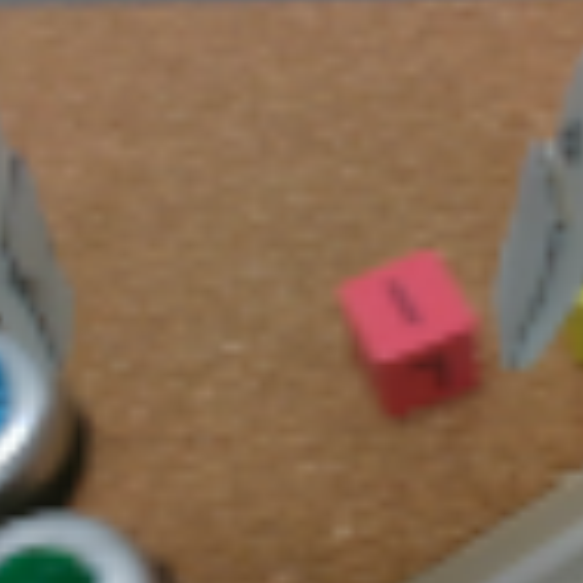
Operator: Need the farther of the spot at <87, 78> and the small block near <402, 328> from the camera.
(1) the small block near <402, 328>
(2) the spot at <87, 78>
Robot: 2
Operator: Need the farther of the spot at <411, 60> and the spot at <467, 235> from the camera.
(1) the spot at <411, 60>
(2) the spot at <467, 235>
Robot: 1
Operator: Need the farther of the spot at <254, 337> and the spot at <115, 32> from the camera.
(1) the spot at <254, 337>
(2) the spot at <115, 32>
Robot: 2
